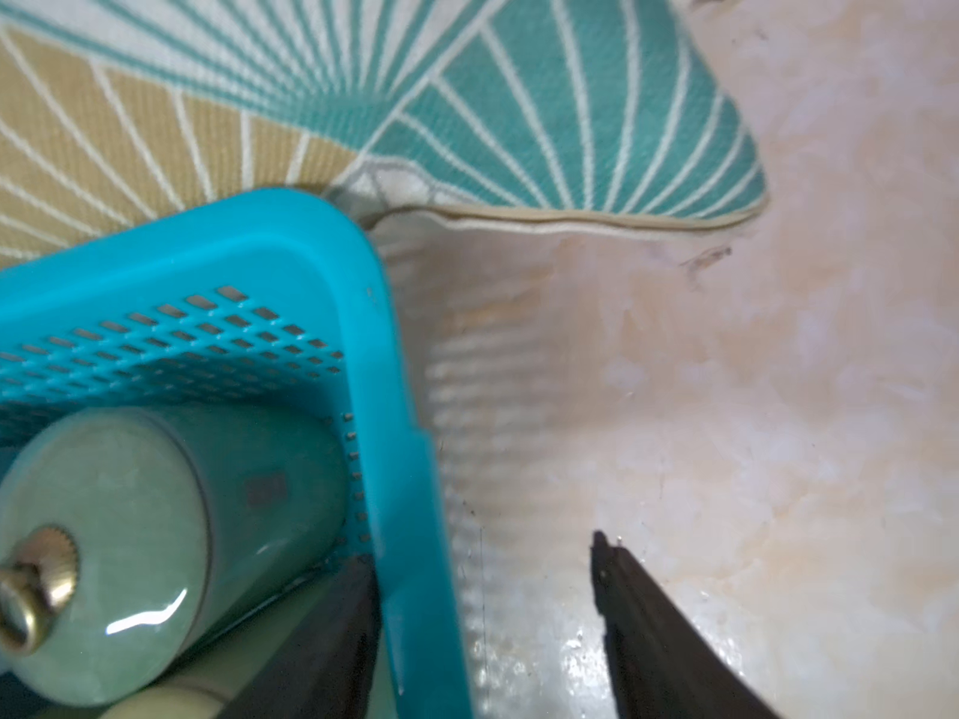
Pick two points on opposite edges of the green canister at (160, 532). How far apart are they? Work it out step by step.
Real size ≈ 7.6 cm
Edge pixels: (79, 412), (224, 627)
Apparent size = √((224 − 79)² + (627 − 412)²) = 259 px
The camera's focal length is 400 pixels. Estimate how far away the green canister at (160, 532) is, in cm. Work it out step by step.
Depth = focal length × real size / apparent size = 400 × 7.6 / 259 = 11.7 cm
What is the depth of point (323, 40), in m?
0.082
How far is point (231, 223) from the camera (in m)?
0.101
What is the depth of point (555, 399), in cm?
18.7
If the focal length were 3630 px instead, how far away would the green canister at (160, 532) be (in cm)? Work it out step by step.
Depth = focal length × real size / apparent size = 3630 × 7.6 / 259 = 106.5 cm
